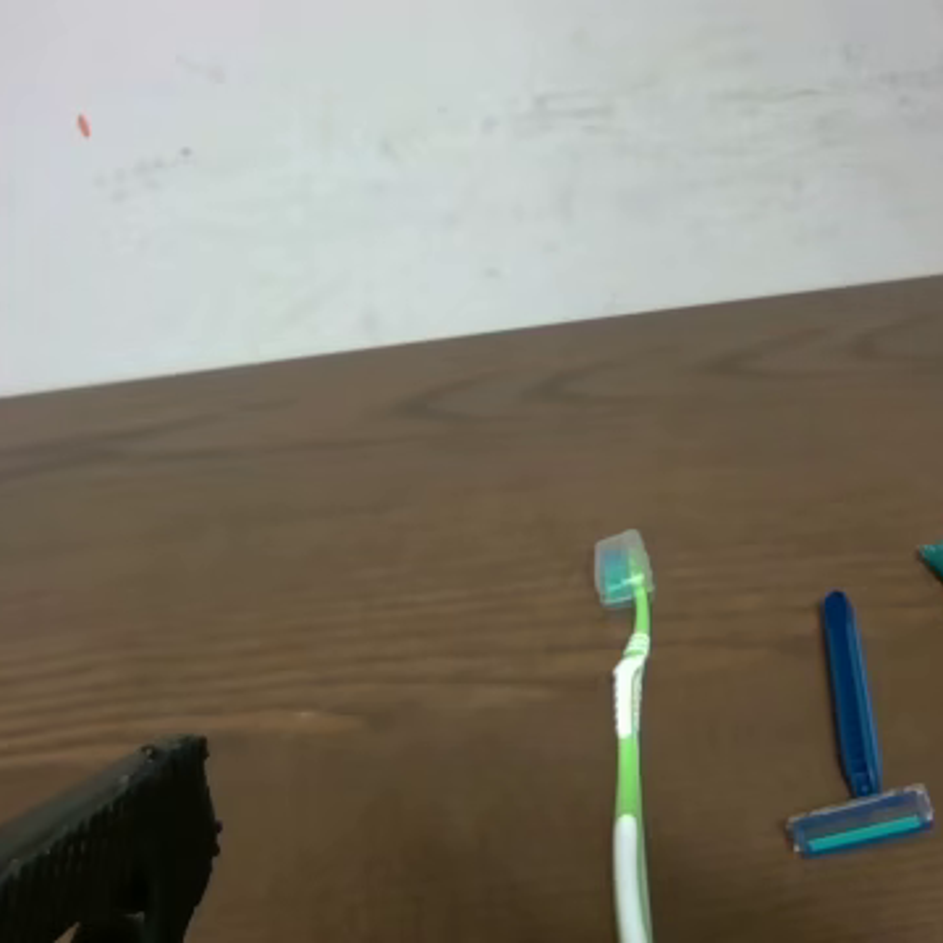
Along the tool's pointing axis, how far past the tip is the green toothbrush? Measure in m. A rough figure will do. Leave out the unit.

0.25

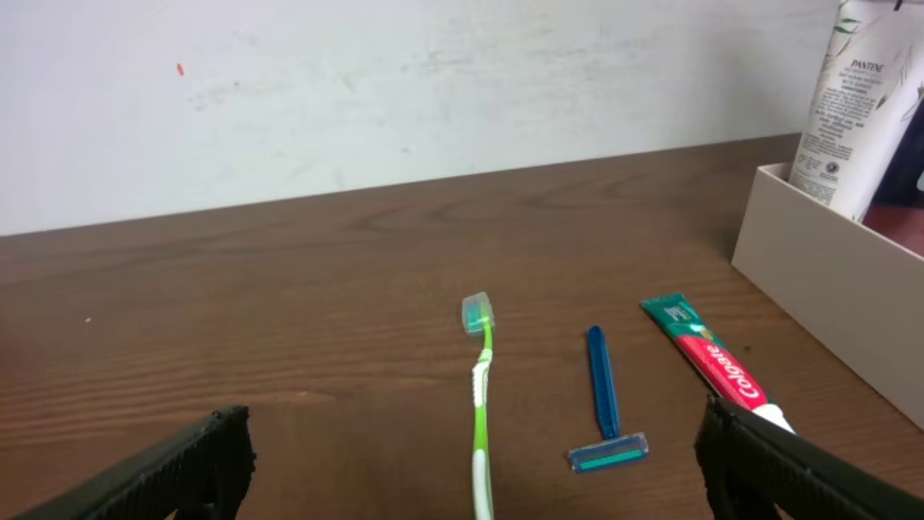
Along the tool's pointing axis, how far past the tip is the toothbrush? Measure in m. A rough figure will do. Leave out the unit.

0.25

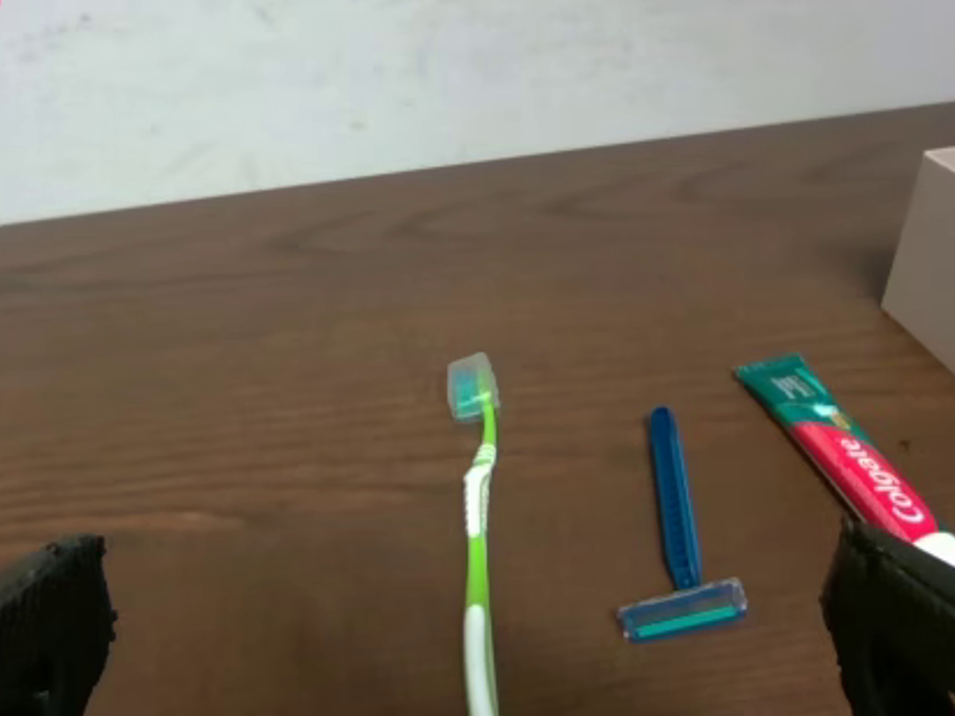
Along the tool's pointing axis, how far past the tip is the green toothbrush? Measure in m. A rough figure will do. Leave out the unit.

0.25

